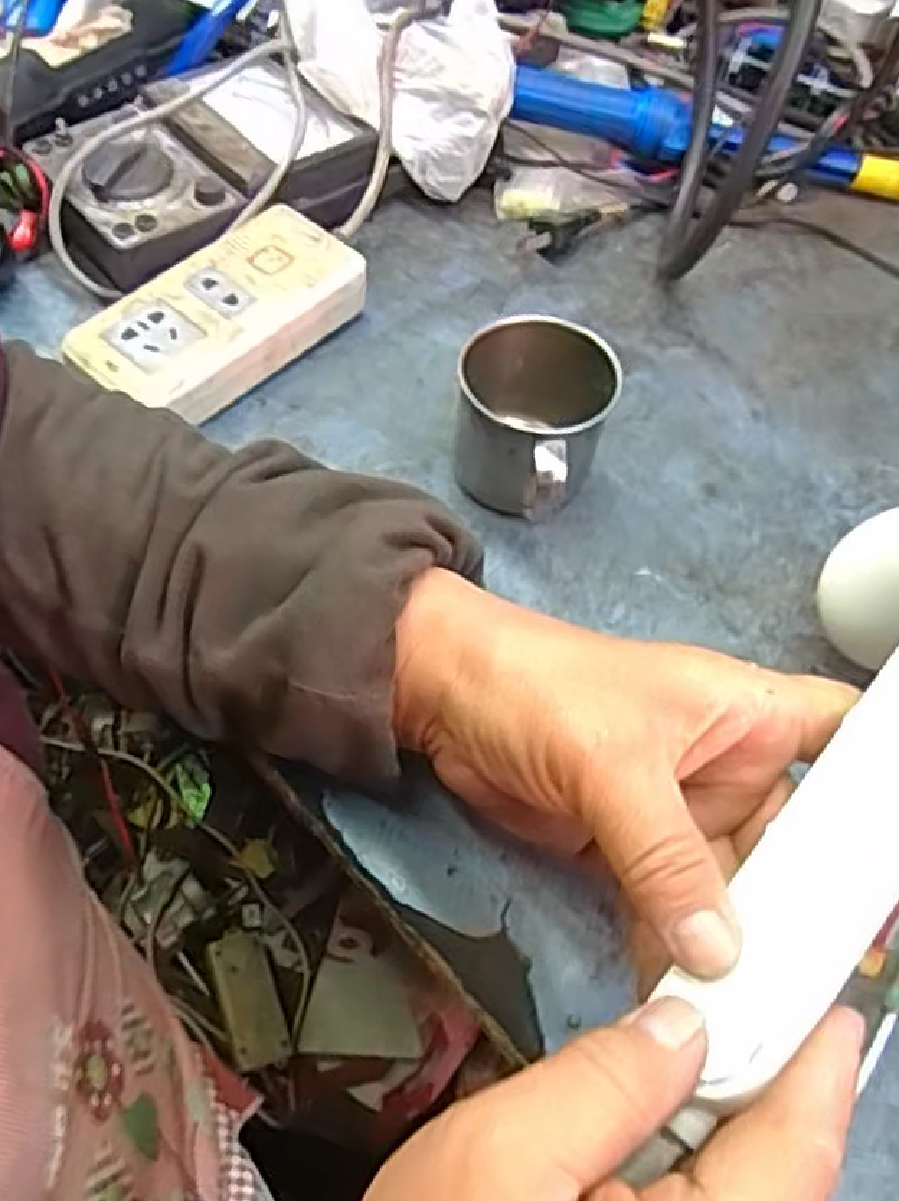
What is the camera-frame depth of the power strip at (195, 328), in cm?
48.7
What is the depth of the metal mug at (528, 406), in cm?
43.3
